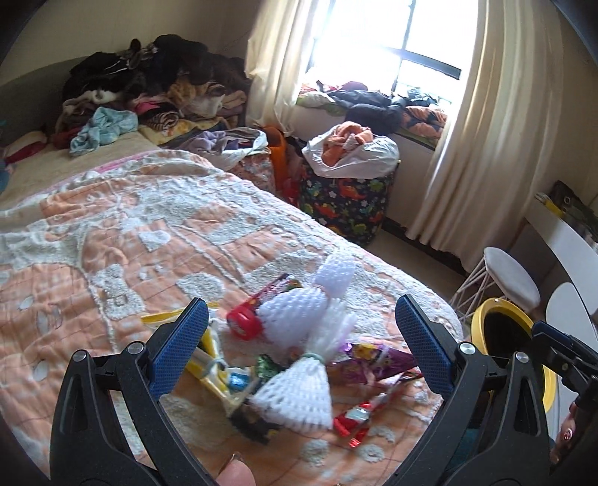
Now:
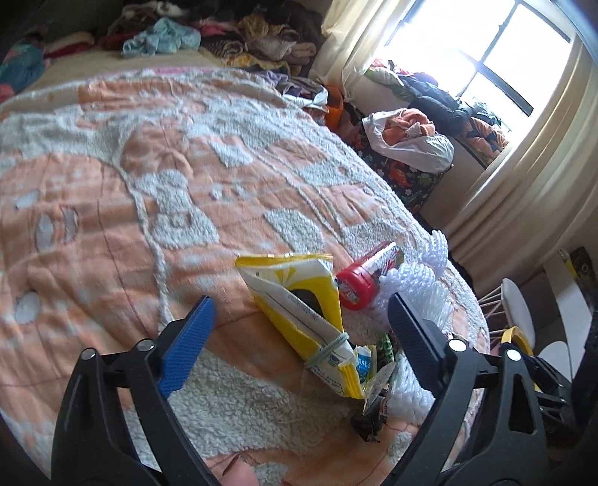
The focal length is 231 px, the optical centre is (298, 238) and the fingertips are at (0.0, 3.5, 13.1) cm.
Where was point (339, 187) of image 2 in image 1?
[244, 238]
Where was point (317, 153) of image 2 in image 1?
[226, 212]
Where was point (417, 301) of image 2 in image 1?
[295, 323]
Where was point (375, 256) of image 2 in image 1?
[264, 292]
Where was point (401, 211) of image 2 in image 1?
[314, 237]
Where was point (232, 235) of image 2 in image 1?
[153, 303]
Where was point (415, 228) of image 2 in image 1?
[333, 247]
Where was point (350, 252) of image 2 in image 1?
[250, 293]
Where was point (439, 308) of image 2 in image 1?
[337, 322]
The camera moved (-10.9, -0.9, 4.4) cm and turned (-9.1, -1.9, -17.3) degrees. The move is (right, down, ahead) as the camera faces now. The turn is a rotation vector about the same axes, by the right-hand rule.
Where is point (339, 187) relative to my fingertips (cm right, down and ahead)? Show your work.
Match in image 1: (244, 238)
Lens distortion: small
Without the rotation = (244, 238) rotated by (9.1, 1.9, 17.3) degrees = (259, 186)
Shift in x = 259 − 339 = -80 px
Pixels from centre = 259 − 298 = -39 px
Depth = (focal length × move right − pixels from centre × move ahead) ÷ shift = (231 × (-10.9) − (-39) × 4.4) ÷ (-80) = (-2517.9 − (-171.6)) ÷ (-80) = -2346.3 ÷ (-80) = 29.3 cm
Right of the camera = (x − centre x) × depth ÷ focal length = (339 − 298) × 29.3 ÷ 231 = 5.2 cm
Down from the camera = (y − centre y) × depth ÷ focal length = (187 − 238) × 29.3 ÷ 231 = -6.5 cm
Offset = (right, down, depth) − fingertips = (5.2, -6.5, 29.3) − (0.0, 3.5, 13.1) = (5.2, -10.0, 16.2) cm
Is that point where the fingertips would close? no
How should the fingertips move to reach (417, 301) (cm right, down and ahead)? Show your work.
Match in image 1: (295, 323)
Lens distortion: too large to triangulate
Estimated depth ≈ 16.4 cm
Right of the camera ≈ 9.6 cm
Down from the camera ≈ 5.1 cm
Offset = (right, down, depth) − fingertips = (9.6, 5.1, 16.4) − (0.0, 3.5, 13.1) = (9.6, 1.6, 3.3) cm
Is that point where the fingertips would close? no
